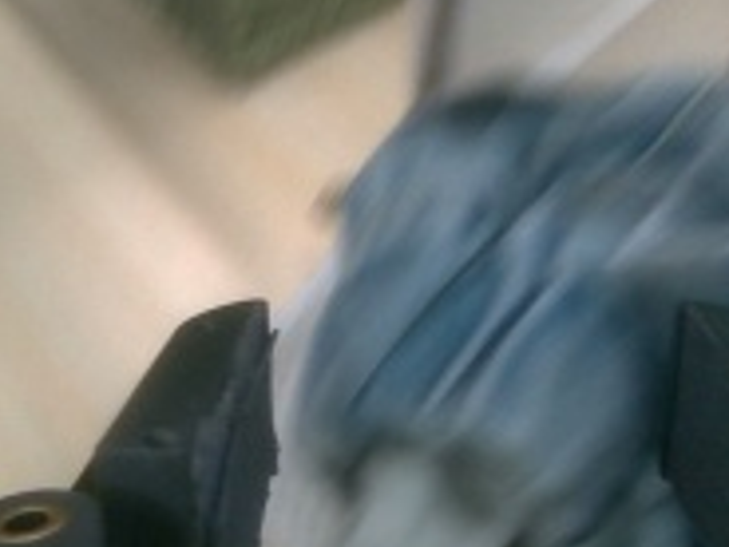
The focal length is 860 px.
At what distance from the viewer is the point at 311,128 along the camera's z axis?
0.832ft

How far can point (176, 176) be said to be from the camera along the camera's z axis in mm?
245

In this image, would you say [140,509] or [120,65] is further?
[120,65]

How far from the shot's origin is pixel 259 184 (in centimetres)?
24.2

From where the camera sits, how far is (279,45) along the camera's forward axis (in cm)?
25.8

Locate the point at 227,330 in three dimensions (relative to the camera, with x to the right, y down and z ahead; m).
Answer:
(-0.015, 0.006, 0.096)

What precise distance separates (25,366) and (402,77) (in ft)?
0.447

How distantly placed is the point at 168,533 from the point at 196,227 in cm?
17.0

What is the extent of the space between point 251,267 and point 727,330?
5.97 inches

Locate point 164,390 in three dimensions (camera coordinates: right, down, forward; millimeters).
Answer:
(-19, 11, 83)

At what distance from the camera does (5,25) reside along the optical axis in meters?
0.277

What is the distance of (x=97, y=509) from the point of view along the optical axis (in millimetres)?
68

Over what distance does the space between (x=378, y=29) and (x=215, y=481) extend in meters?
0.223

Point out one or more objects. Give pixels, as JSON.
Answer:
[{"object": "bunched denim", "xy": [584, 267]}]

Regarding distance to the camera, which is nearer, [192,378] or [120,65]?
[192,378]

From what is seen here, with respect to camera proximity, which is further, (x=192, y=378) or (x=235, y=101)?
(x=235, y=101)

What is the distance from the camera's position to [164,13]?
0.262m

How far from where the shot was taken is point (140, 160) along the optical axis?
9.75 inches
